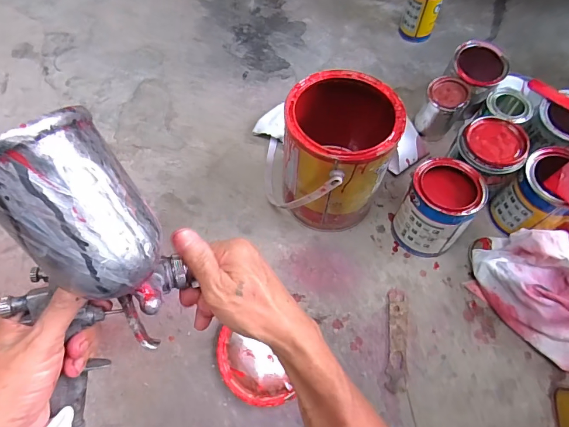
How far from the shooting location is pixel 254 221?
0.662 meters

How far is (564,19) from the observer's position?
0.803 meters

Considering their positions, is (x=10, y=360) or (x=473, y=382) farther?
(x=473, y=382)

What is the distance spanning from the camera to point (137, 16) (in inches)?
34.88

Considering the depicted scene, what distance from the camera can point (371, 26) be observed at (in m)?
0.844

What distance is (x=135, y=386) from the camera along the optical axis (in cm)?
57.4

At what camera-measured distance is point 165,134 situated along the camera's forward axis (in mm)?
743

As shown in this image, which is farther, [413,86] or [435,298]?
[413,86]

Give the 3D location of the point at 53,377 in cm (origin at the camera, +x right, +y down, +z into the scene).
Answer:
(-16.9, 12.0, 27.6)

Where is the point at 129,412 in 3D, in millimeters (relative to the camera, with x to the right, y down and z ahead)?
(-231, 296, 563)

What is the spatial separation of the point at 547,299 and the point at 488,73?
38.8 centimetres

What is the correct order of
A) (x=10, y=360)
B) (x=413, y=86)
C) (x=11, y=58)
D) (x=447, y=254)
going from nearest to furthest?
(x=10, y=360) < (x=447, y=254) < (x=413, y=86) < (x=11, y=58)

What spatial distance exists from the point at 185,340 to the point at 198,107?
45.4cm

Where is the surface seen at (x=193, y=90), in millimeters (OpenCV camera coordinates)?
(-191, -256, 789)

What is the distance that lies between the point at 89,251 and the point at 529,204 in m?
0.595

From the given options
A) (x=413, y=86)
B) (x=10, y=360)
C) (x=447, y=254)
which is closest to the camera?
(x=10, y=360)

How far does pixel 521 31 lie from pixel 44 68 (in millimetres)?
1037

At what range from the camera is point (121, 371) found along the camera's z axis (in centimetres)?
58.2

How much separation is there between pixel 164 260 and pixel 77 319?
79 mm

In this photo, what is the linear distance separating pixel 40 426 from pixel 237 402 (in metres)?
0.324

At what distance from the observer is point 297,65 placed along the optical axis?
80.2cm

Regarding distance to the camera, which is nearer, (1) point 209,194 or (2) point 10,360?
(2) point 10,360

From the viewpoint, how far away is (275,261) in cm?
63.5
